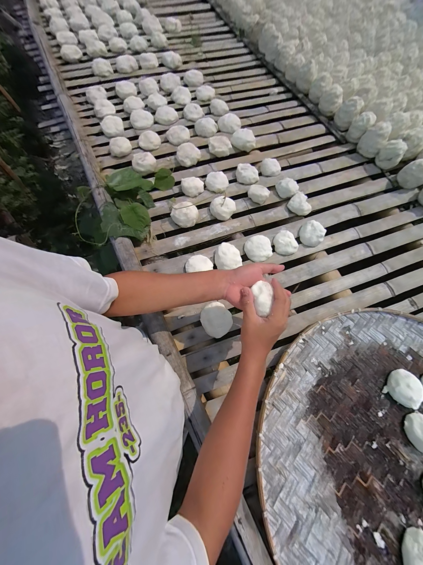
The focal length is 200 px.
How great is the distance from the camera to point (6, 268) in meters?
0.194

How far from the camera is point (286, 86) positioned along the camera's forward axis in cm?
96.3

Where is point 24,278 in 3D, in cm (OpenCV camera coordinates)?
(-19.0, -0.4, 20.6)

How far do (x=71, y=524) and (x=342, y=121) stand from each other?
1266 mm

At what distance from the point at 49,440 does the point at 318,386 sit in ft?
1.834

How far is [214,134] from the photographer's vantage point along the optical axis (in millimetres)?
797

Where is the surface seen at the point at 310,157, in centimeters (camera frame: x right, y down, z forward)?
(40.3, -50.8, 82.3)

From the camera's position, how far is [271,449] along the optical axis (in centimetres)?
45.0

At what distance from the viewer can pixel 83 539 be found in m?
0.137

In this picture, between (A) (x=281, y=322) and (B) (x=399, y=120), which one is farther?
(B) (x=399, y=120)

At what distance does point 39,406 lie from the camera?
0.144m

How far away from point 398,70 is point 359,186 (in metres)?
0.627

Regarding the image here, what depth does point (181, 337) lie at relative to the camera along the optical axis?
550mm

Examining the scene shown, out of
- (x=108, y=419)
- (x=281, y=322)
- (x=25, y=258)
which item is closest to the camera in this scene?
(x=108, y=419)

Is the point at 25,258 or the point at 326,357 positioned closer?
the point at 25,258

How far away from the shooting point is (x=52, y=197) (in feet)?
4.547

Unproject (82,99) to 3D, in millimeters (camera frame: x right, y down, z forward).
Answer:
(-545, -766, 853)

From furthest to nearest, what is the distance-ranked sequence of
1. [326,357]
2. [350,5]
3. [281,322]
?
[350,5], [326,357], [281,322]

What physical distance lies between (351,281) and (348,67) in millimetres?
979

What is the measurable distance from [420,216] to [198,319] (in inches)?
34.28

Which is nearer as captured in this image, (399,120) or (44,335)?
(44,335)

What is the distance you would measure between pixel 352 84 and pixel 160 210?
969mm

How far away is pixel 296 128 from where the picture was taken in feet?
2.857
